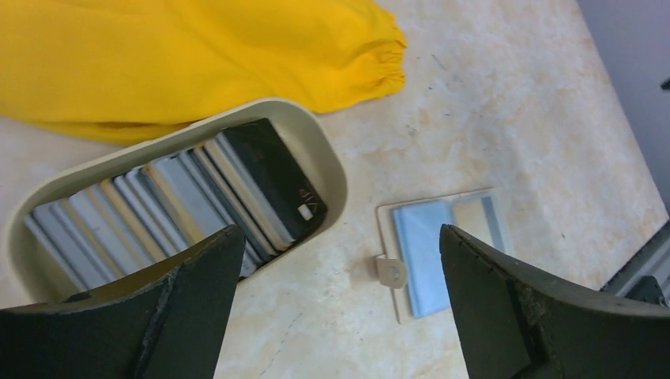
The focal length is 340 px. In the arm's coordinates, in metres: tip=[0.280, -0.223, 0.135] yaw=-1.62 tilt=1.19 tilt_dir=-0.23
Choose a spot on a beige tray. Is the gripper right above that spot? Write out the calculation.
Beige tray: pixel (33, 270)
Where the gripper would land: (290, 251)
Offset right in the picture ≈ -0.128 m
Offset up in the picture ≈ -0.015 m
Picture right, in the arm's axes = (cos(yaw), sin(yaw)) = (cos(-1.62), sin(-1.62)) = (-0.049, -0.999)
Picture up, in the arm's axes = (-sin(yaw), cos(yaw)) = (0.999, -0.049)
Move = offset right × picture right + offset up × picture up = -0.128 × (-0.049, -0.999) + (-0.015) × (0.999, -0.049) = (-0.009, 0.129) m
Goal = tip + move = (0.280, -0.223) + (-0.009, 0.129) = (0.271, -0.094) m
Length of the move = √((-0.009)² + 0.129²) = 0.129 m
Lined up (within 0.02 m)? 0.129 ≥ 0.02, so no
